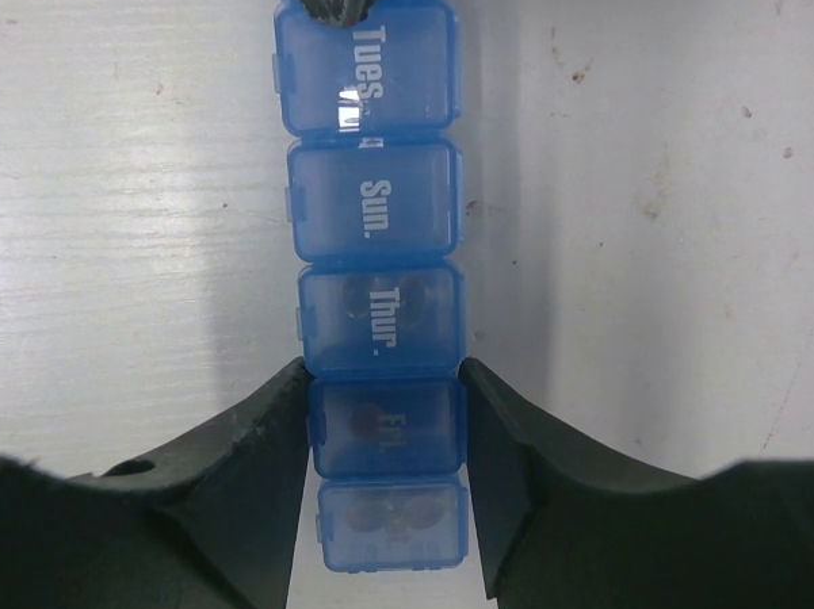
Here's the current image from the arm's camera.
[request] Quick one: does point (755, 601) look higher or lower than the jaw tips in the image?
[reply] lower
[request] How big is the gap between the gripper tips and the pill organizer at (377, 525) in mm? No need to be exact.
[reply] approx. 41mm
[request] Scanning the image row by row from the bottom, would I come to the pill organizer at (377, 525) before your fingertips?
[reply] yes
